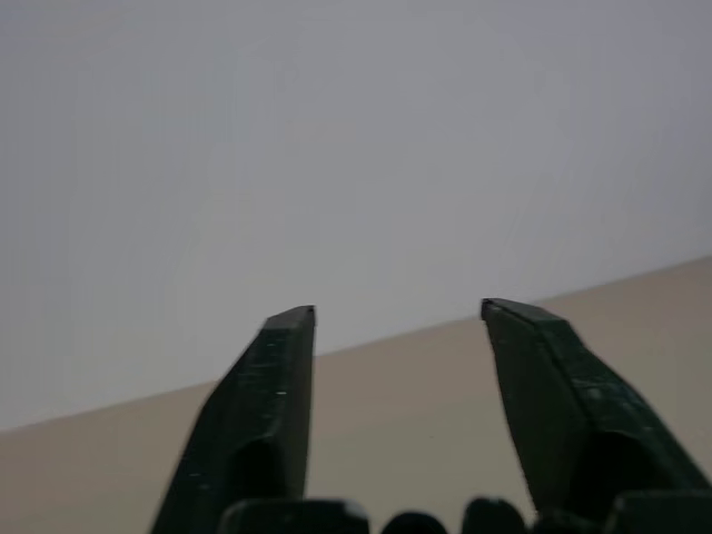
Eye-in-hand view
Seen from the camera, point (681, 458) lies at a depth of 6.1 centimeters.
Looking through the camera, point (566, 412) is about 6.6 centimeters away.
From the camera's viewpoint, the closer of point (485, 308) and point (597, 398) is point (597, 398).
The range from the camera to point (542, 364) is 7.3 centimeters.
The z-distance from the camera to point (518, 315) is 8.5 centimeters.
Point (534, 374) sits 7.6 centimeters from the camera.
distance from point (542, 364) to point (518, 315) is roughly 1.4 centimeters
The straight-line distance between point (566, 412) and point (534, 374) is 1.1 centimeters.
